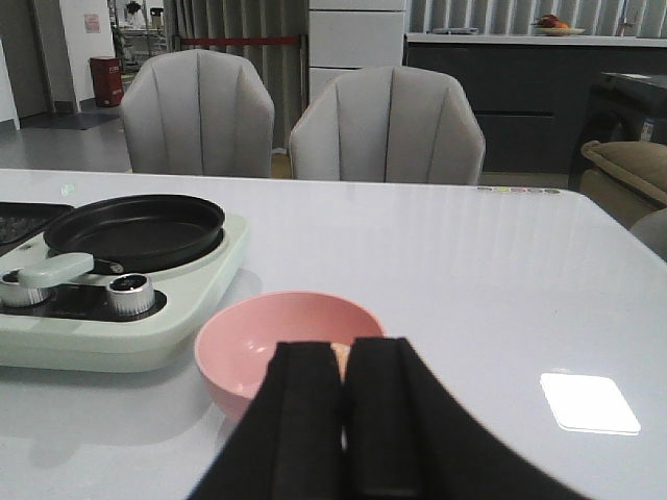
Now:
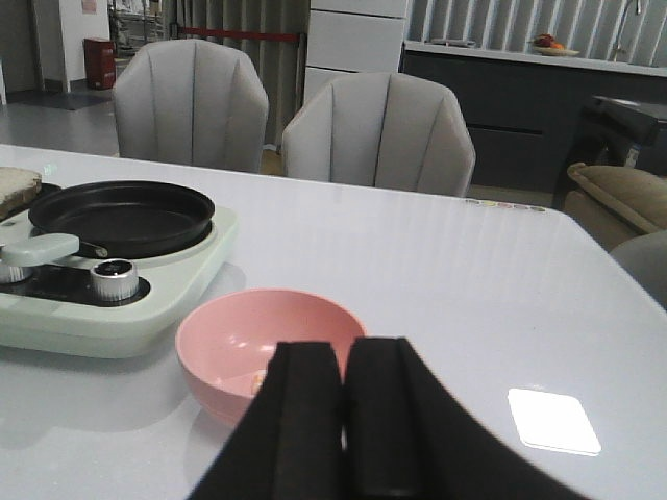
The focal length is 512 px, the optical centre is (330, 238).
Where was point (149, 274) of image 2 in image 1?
[164, 286]
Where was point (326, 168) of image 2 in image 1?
[336, 167]
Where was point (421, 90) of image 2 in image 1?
[425, 80]
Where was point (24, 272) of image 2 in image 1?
[42, 293]
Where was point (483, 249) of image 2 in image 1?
[499, 236]
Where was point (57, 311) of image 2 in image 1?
[78, 330]
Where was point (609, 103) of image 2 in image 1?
[619, 79]
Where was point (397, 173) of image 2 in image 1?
[407, 166]
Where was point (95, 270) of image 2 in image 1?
[111, 286]
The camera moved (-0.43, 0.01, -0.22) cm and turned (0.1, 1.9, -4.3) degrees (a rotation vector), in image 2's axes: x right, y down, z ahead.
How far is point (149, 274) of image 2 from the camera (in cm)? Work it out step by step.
Match in image 1: (164, 286)
Lens distortion: small
Without the rotation = (164, 286) rotated by (-0.1, -1.9, 4.3) degrees = (142, 274)
Parallax in x = 142 - 149 = -7 px, too small to triangulate
Estimated depth: about 42.0 cm
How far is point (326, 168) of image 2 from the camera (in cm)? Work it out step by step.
Match in image 1: (336, 167)
Lens distortion: small
Without the rotation = (336, 167) rotated by (-0.1, -1.9, 4.3) degrees = (324, 168)
Parallax in x = 324 - 326 = -2 px, too small to triangulate
Estimated depth: about 133.4 cm
